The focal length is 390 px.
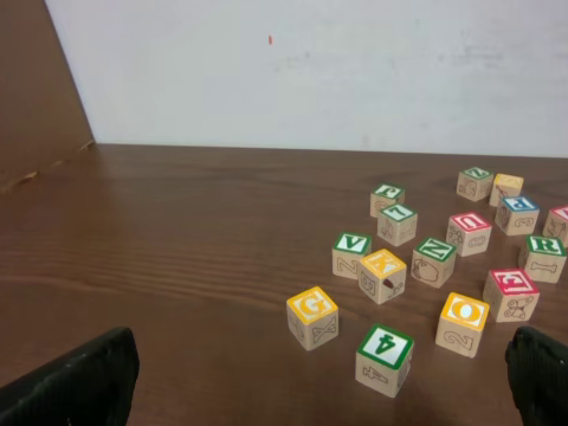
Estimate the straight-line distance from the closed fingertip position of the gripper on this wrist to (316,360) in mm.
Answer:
203

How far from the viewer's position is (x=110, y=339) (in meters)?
0.089

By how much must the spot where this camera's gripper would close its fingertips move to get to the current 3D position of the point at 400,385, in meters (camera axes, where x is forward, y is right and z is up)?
(0.156, 0.071, -0.082)

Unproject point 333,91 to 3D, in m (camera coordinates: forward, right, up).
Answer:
(0.575, 0.075, 0.183)

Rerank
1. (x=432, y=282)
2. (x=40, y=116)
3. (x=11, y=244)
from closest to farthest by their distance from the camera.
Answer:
(x=432, y=282) → (x=11, y=244) → (x=40, y=116)

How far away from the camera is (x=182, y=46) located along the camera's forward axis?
1.975ft

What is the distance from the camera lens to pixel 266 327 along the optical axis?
316 mm

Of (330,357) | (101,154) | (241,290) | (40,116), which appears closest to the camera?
(330,357)

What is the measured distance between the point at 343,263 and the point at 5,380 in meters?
0.275

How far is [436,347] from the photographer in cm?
28.1

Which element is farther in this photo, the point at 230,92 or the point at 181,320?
the point at 230,92

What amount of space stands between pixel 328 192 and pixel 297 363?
26.3 cm

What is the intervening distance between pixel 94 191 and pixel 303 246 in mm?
335

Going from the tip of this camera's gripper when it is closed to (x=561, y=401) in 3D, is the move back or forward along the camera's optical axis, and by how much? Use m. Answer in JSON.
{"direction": "back", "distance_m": 0.024}

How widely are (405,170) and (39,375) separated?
518mm

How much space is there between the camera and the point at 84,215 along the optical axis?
505mm

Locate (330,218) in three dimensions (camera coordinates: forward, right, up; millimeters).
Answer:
(447, 55, -6)

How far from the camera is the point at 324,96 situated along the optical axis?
0.582 metres

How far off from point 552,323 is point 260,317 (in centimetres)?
23.6

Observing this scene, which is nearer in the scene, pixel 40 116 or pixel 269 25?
pixel 269 25

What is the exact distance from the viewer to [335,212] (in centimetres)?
45.6

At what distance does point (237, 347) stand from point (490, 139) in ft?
1.557

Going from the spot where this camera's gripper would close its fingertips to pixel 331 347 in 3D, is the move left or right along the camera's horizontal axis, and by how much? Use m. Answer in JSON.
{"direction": "right", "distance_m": 0.029}

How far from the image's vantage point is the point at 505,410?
0.234 m

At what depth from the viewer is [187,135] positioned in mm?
681

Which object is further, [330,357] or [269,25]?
[269,25]

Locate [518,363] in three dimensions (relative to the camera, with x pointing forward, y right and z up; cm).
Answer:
(8.6, 5.6, -3.6)
